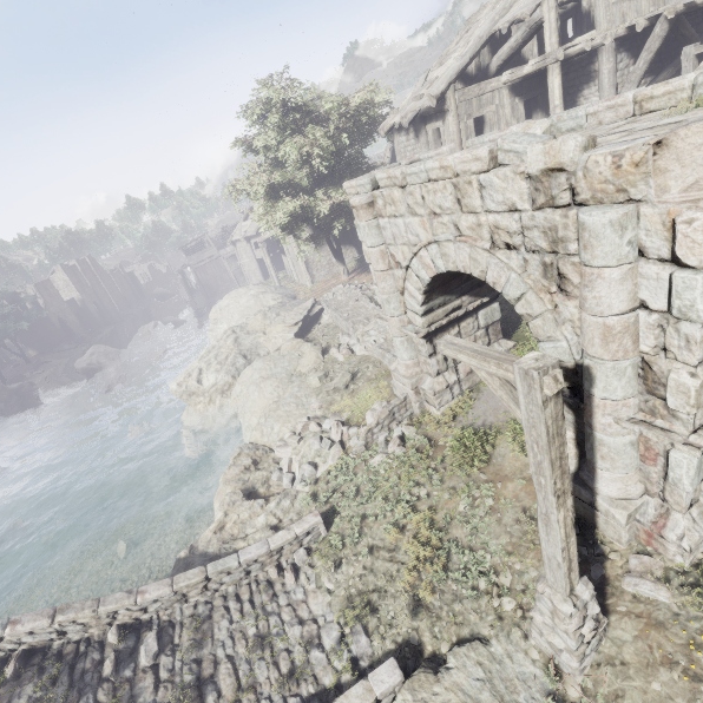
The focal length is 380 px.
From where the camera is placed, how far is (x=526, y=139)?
16.6ft

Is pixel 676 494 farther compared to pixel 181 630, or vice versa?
pixel 181 630

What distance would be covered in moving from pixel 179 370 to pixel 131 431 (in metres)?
11.0

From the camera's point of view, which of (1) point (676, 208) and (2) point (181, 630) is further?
(2) point (181, 630)

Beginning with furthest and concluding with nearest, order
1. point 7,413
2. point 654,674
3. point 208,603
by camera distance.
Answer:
point 7,413 > point 208,603 > point 654,674

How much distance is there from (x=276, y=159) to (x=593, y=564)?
2703cm

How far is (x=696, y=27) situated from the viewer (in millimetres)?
14068

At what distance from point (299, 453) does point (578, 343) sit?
9414 millimetres

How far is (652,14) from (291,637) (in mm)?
19755

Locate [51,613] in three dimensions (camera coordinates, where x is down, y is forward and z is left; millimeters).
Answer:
(5199, 7426, 5960)

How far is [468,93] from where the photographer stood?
1471 centimetres

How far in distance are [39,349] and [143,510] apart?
60496 millimetres

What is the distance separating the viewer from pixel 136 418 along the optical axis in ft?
78.6

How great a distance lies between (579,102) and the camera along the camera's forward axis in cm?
1487

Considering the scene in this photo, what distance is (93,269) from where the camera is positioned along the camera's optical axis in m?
74.4

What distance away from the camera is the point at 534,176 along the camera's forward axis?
16.3 feet

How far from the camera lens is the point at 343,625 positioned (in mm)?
7703

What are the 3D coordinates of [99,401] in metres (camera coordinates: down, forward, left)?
(4.33, 32.42, 21.93)

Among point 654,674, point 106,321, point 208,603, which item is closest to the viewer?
point 654,674

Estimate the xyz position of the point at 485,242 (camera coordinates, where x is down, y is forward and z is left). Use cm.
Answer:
(-181, 626, -221)

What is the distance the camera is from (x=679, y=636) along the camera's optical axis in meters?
5.07

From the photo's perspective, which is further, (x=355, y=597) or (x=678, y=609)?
(x=355, y=597)

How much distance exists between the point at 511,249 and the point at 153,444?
2234cm
